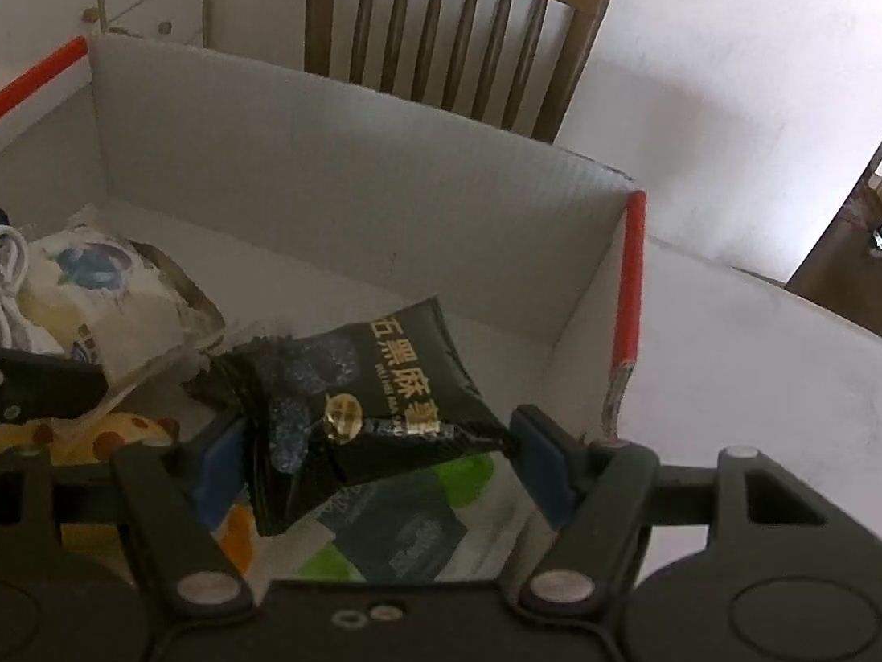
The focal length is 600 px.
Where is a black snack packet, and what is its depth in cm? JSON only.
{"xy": [368, 401], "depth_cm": 12.9}
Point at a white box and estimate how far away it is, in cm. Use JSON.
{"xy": [368, 175], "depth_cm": 26.8}
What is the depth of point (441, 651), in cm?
4.8
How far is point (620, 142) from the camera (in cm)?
101.4
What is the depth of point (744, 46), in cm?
81.3
